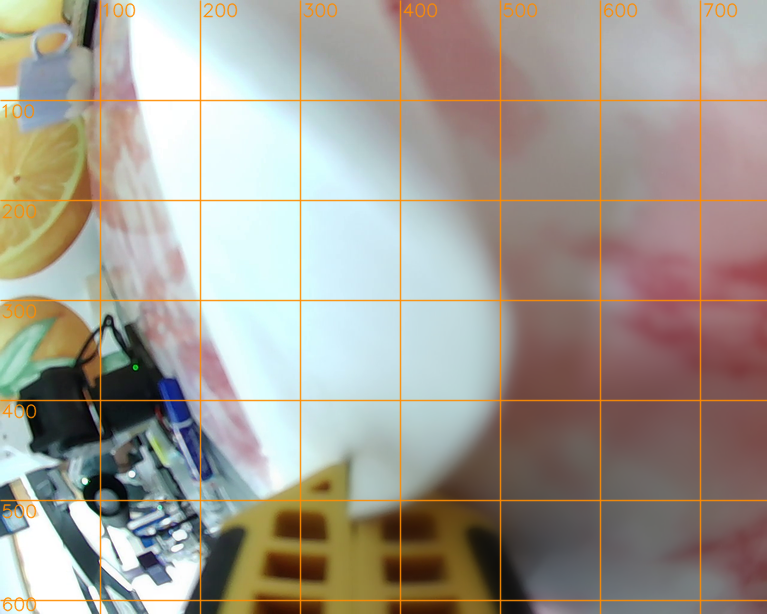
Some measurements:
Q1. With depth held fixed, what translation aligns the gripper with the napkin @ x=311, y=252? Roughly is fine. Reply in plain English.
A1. 1 cm left and 6 cm up in the gripper's own frame.

